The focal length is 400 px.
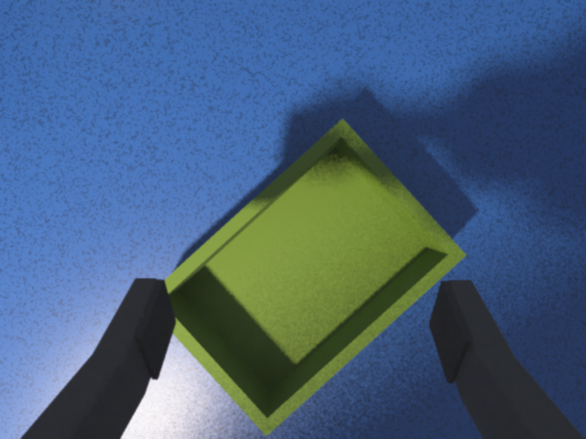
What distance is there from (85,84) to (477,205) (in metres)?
0.23

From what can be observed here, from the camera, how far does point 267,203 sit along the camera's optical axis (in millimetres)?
195

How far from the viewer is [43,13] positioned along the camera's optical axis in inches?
8.91

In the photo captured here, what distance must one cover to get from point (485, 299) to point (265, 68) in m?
0.18

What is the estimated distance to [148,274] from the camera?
0.745ft

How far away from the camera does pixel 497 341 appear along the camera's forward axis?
106mm

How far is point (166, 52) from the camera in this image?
0.23 m

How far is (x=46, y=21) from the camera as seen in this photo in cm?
22.6

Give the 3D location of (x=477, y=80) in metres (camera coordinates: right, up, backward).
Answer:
(0.104, 0.079, -0.227)

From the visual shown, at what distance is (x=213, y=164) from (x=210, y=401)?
134 mm

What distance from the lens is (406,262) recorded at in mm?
224

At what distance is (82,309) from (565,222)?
0.28 m

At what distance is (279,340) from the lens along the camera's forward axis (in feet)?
0.74

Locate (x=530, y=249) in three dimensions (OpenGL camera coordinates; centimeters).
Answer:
(13.4, -1.7, -22.7)
